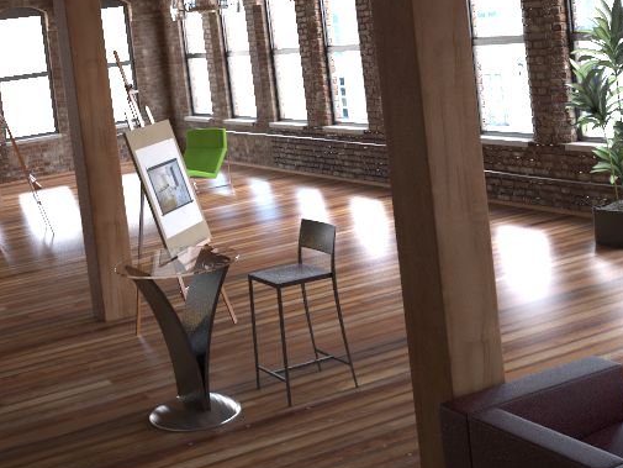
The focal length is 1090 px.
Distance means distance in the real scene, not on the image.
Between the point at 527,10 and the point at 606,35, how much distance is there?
1959 mm

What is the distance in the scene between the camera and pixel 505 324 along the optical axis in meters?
7.71

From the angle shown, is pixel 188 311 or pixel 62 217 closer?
pixel 188 311

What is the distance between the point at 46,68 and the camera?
17.6 m

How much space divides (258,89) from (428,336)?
11.3 metres

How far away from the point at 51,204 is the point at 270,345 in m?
8.00

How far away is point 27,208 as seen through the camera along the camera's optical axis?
14805mm

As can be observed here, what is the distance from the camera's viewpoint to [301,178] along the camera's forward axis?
14855 mm

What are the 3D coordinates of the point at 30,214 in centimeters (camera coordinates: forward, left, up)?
(1426, 371, 24)

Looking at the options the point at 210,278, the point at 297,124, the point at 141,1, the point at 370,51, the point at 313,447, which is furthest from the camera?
the point at 141,1

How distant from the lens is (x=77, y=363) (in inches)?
303

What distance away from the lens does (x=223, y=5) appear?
1172 cm

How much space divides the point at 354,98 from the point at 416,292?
935cm

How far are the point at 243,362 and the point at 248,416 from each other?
0.99m

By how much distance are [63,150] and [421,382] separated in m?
13.7

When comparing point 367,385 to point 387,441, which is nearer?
point 387,441

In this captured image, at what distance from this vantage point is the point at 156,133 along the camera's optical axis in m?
7.96

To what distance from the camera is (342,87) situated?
560 inches

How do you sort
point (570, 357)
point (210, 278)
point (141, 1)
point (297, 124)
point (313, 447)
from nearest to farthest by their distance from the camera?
point (313, 447), point (210, 278), point (570, 357), point (297, 124), point (141, 1)

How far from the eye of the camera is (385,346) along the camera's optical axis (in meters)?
7.47

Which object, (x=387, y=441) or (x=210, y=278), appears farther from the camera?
(x=210, y=278)

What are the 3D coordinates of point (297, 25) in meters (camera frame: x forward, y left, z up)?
(14.53, 0.17, 2.79)

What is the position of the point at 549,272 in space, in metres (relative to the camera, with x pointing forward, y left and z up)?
(8.91, -1.85, -0.28)
